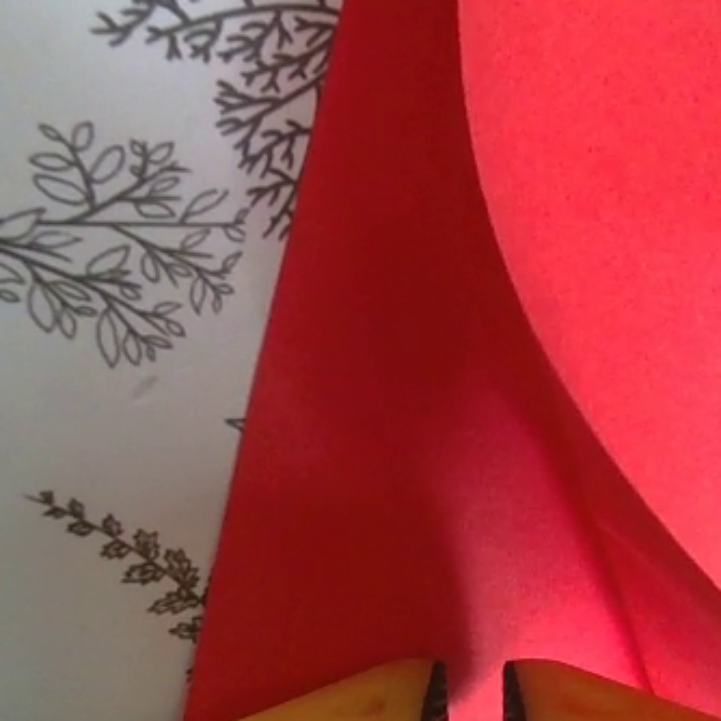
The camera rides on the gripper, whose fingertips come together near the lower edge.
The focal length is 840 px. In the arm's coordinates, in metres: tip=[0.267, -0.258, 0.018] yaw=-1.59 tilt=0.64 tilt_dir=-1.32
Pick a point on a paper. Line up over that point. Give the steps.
Paper: pixel (670, 193)
Going straight down, the gripper lands at: (455, 677)
Gap right in the image ≈ 0.030 m
Gap up in the image ≈ 0.054 m
Image right, in the arm's axes = (cos(yaw), sin(yaw)) = (cos(-1.59), sin(-1.59)) = (-0.019, -1.000)
Image up, in the arm's axes = (-sin(yaw), cos(yaw)) = (1.000, -0.019)
Move = gap right × image right + gap up × image up = 0.030 × (-0.019, -1.000) + 0.054 × (1.000, -0.019) = (0.053, -0.031) m
New position = tip + move = (0.267, -0.258) + (0.053, -0.031) = (0.320, -0.289) m
Length of the move = √(0.053² + (-0.031)²) = 0.061 m
Lined up already (within 0.02 m)? 0.061 ≥ 0.02, so no
